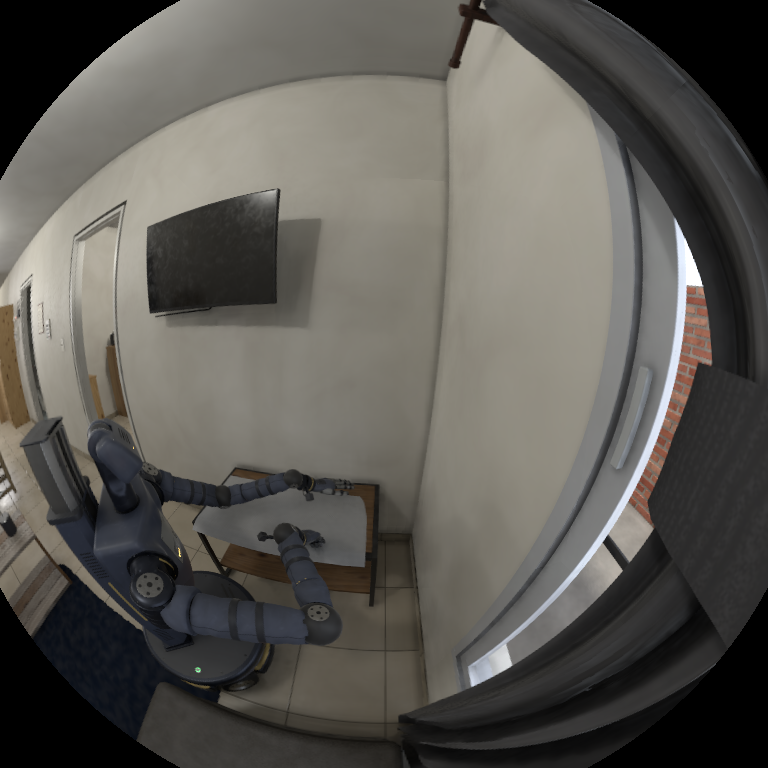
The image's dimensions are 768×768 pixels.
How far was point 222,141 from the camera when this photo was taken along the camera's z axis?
28.18 inches

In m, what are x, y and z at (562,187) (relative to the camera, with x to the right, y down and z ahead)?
(0.245, -0.270, 0.227)

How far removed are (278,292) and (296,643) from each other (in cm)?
111.6

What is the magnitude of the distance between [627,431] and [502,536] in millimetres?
315

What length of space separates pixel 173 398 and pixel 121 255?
38.32 inches

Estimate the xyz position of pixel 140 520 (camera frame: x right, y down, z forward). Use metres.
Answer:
(-0.526, 0.295, 0.333)

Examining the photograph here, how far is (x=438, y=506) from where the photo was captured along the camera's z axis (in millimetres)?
855

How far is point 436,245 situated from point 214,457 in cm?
151.8

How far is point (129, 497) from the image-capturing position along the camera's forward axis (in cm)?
34.6

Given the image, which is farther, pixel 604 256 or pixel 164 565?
pixel 164 565

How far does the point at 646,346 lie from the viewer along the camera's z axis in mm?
152

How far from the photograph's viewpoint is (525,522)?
0.321 meters

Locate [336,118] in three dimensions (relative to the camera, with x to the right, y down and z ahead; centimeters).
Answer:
(-21.2, -118.3, 72.2)

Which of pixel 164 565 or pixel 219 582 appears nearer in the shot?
pixel 164 565

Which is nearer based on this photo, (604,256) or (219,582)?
(604,256)

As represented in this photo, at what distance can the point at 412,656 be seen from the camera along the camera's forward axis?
2.176ft

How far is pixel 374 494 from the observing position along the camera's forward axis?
3.722ft

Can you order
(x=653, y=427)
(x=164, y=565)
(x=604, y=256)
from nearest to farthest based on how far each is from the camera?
1. (x=653, y=427)
2. (x=604, y=256)
3. (x=164, y=565)

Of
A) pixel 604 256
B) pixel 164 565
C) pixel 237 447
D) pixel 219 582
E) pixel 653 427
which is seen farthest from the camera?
pixel 237 447

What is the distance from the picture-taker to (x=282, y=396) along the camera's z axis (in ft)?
3.601

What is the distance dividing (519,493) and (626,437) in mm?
231

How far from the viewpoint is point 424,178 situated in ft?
2.714

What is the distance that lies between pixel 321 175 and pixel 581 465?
1.220 m
